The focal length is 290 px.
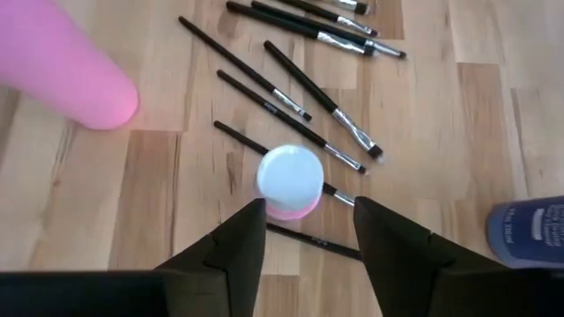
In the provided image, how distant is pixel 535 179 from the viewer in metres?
0.226

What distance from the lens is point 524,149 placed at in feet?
0.757

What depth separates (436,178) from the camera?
0.224 metres

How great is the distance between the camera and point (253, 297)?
0.273 ft

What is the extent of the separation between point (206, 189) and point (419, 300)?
0.175 metres

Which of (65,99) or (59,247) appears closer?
(65,99)

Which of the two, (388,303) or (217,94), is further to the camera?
(217,94)

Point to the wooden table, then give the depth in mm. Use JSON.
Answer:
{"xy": [88, 219], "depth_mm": 205}

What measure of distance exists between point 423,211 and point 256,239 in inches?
6.86

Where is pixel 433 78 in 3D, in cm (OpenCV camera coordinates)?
(12.4, -6.8, 24.2)

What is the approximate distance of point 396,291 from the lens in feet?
0.245

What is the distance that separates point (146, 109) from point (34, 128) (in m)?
0.086

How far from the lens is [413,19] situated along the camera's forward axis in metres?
0.254

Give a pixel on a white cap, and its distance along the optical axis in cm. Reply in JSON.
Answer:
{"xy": [289, 181], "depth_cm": 13.8}

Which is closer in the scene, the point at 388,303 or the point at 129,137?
the point at 388,303

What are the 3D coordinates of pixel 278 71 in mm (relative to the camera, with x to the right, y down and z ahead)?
(-8, -72, 237)

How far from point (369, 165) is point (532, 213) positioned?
4.14 inches

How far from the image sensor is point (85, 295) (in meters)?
0.035

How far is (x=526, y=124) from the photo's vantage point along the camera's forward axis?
23.5cm
